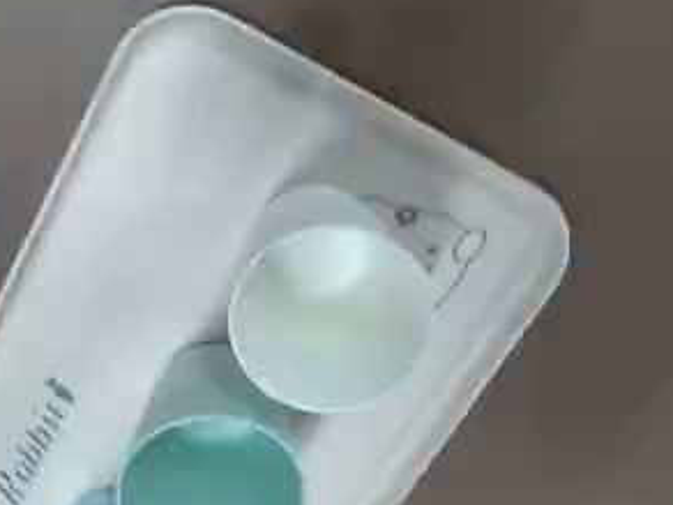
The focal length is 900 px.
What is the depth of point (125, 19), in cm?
36.6
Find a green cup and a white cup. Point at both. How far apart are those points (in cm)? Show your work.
Green cup: pixel (210, 487), depth ≈ 40.1 cm
White cup: pixel (360, 296), depth ≈ 37.2 cm
Difference across the image ≈ 10.8 cm
Depth difference = 40.1 - 37.2 = 2.9 cm
Distance = √(difference across the image² + depth difference²) = √(10.8² + 2.9²) = 11.2 cm
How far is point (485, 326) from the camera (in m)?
0.42
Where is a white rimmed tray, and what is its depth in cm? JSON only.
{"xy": [206, 118], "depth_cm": 38.1}
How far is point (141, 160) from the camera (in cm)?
38.7
